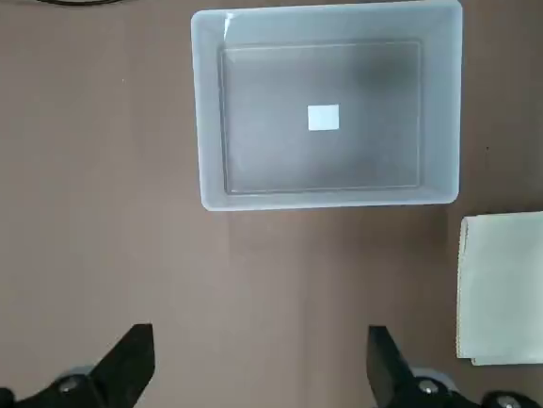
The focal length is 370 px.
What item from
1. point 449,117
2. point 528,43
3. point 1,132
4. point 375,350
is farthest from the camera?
point 1,132

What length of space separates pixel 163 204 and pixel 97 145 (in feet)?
0.445

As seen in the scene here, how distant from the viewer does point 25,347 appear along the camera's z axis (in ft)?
2.001

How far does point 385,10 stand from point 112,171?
0.446 m

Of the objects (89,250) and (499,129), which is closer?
(499,129)

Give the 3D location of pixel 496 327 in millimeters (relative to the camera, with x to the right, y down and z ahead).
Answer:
(354, 194, 555)

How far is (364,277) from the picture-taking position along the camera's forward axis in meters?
0.568

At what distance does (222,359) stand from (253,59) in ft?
1.555

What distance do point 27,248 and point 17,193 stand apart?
89 millimetres

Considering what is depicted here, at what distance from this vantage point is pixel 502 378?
57.2 cm

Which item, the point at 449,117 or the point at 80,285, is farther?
the point at 80,285

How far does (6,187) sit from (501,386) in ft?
2.812

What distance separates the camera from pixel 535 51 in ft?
1.716

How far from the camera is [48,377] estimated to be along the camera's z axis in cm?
61.3

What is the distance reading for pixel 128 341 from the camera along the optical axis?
0.124m

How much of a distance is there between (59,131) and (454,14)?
575 mm

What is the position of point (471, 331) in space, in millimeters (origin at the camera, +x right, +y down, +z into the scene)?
(316, 200, 557)

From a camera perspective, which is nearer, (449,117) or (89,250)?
(449,117)

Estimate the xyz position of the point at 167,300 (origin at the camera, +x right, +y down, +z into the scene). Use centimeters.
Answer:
(-16.7, 15.5, 58.9)

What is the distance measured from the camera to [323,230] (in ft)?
1.854

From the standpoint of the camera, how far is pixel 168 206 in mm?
575

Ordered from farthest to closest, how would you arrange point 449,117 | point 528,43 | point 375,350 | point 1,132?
point 1,132 > point 528,43 > point 449,117 > point 375,350

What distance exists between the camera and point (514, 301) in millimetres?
550
